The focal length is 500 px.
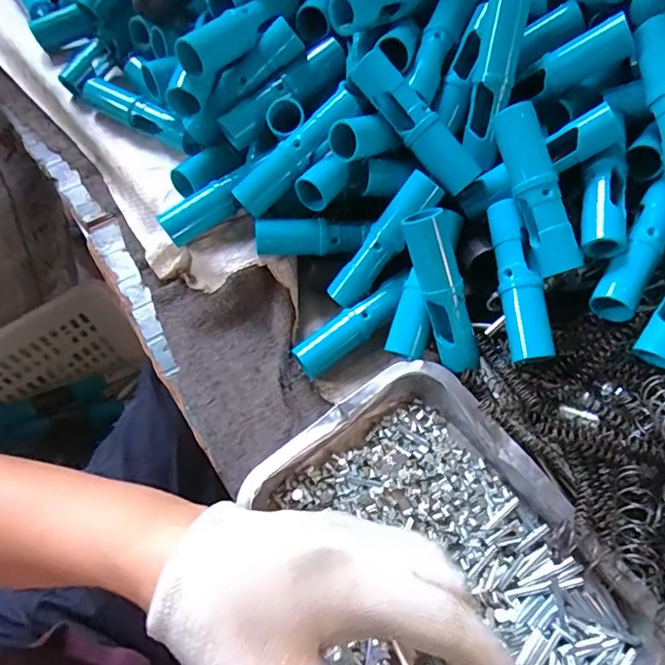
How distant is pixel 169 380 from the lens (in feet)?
1.361

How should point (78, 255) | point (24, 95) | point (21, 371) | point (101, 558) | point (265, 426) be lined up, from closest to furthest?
point (101, 558) → point (265, 426) → point (24, 95) → point (21, 371) → point (78, 255)

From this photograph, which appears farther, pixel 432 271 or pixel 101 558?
pixel 432 271

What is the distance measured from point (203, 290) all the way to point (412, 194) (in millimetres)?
196

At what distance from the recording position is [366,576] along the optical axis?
0.609 ft

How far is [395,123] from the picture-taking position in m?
0.384

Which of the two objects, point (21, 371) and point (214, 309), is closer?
point (214, 309)

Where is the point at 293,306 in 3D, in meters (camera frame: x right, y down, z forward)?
(-0.032, -0.022, 0.418)

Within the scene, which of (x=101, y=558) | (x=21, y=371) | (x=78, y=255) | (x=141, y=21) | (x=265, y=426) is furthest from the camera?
(x=78, y=255)

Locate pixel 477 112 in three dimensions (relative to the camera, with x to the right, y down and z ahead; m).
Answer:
(0.116, -0.174, 0.394)

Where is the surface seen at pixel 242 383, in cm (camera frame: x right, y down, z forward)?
(-7.3, 4.2, 41.0)

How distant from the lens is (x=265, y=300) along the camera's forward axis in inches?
17.09

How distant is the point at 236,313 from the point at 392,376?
0.487 ft

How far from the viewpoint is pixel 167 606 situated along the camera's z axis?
19.3cm

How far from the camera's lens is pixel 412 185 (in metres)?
0.380

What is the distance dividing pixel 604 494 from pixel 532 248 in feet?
0.586

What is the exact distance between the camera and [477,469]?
36.0 cm

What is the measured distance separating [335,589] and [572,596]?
22.2 cm

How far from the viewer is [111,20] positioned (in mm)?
499

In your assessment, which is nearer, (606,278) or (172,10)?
(606,278)

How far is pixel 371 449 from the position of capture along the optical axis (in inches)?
14.53

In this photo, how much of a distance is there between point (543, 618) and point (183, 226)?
0.388m

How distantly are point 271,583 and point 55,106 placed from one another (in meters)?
0.567
